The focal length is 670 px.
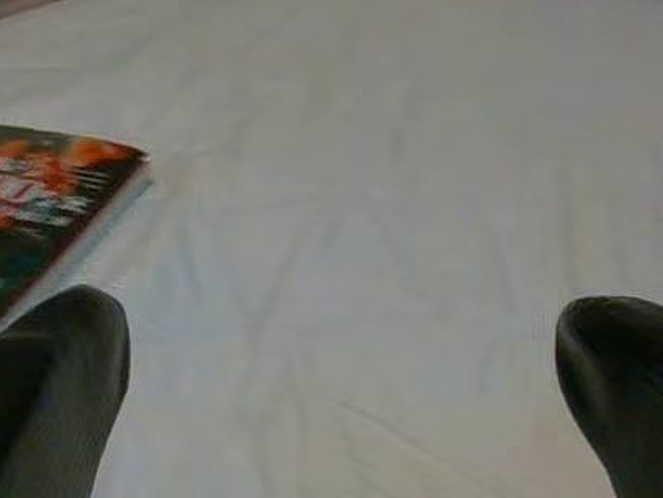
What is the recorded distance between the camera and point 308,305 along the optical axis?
36.2cm

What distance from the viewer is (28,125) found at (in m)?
0.487

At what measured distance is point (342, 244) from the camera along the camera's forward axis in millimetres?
408

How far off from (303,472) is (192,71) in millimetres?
425

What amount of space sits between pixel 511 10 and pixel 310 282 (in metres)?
0.593

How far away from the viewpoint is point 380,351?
1.117ft

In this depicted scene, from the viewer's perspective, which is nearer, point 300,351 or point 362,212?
point 300,351

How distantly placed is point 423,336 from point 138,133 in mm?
272

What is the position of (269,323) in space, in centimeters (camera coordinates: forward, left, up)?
(34.7, 3.3, -3.9)

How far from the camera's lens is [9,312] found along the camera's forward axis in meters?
0.315

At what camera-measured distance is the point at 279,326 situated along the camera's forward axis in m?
0.346

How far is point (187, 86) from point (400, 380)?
14.04 inches

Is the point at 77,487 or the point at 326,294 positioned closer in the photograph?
the point at 77,487

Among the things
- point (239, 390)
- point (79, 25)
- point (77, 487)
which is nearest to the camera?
point (77, 487)

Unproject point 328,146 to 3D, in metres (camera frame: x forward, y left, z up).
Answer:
(0.506, 0.003, 0.077)

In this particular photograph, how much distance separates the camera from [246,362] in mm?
325

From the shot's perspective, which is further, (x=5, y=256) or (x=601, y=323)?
(x=5, y=256)

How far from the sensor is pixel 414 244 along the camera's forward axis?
0.418 m

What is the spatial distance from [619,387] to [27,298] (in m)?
0.305

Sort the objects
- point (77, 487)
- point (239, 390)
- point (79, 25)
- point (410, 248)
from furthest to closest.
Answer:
point (79, 25)
point (410, 248)
point (239, 390)
point (77, 487)

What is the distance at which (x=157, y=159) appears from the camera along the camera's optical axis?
1.519ft

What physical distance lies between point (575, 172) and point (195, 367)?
1.120 ft

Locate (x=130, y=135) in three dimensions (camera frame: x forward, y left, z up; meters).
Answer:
(0.490, 0.151, 0.085)
